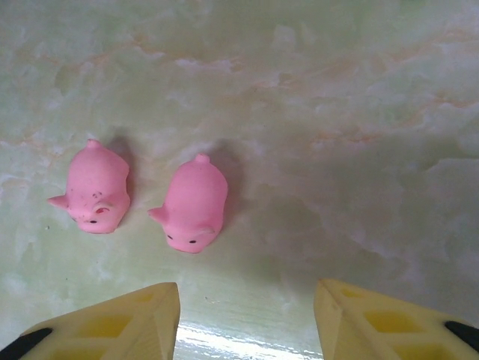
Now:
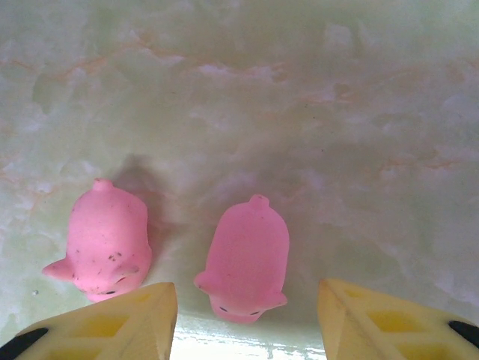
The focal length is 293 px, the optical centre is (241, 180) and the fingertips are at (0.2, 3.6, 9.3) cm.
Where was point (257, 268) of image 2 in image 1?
[195, 206]
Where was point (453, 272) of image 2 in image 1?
[366, 227]
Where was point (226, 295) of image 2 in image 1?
[171, 224]
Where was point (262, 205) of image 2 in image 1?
[203, 161]
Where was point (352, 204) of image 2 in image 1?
[285, 169]
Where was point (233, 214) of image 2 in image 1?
[182, 167]
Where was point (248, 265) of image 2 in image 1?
[189, 203]
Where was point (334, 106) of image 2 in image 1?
[277, 90]
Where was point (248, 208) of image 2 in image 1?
[192, 162]
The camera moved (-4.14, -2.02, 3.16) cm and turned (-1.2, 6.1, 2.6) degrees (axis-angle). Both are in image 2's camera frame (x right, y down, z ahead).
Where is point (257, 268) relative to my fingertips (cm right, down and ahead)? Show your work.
In image 1: (195, 206)
Lens distortion: small
Corrected for the turn = (195, 206) rotated by (1.2, -6.1, -2.6) degrees = (164, 203)
Shift in x = 164 - 257 = -93 px
Pixels from centre = 164 - 241 = -77 px
Depth = (focal length * move right - pixels from centre * move ahead) / shift = (293 * (-4.14) - (-77) * 3.16) / (-93) = (-1213.02 - (-243.32)) / (-93) = -969.7 / (-93) = 10.4 cm
Right of the camera = (x - centre x) * depth / focal length = (257 - 241) * 10.4 / 293 = 0.6 cm
Down from the camera = (y - centre y) * depth / focal length = (268 - 180) * 10.4 / 293 = 3.1 cm
From the fingertips = (right, down, depth) - fingertips = (0.6, 3.1, 10.4) - (0.2, 3.6, 9.3) = (0.4, -0.5, 1.1) cm
Between the fingers? maybe
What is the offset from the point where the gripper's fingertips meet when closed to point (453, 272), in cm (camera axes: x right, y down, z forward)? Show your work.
In image 1: (366, 227)
Lens distortion: small
Corrected for the turn = (366, 227) rotated by (1.2, -6.1, -2.6) degrees = (332, 214)
Shift in x = 332 - 453 = -121 px
Pixels from centre = 332 - 241 = 91 px
Depth = (focal length * move right - pixels from centre * move ahead) / shift = (293 * (-4.14) - 91 * 3.16) / (-121) = (-1213.02 - 287.56) / (-121) = -1500.58 / (-121) = 12.4 cm
Right of the camera ~ 9.1 cm
Down from the camera ~ 4.0 cm
From the fingertips = (right, down, depth) - fingertips = (9.1, 4.0, 12.4) - (0.2, 3.6, 9.3) = (8.9, 0.4, 3.1) cm
Between the fingers? no
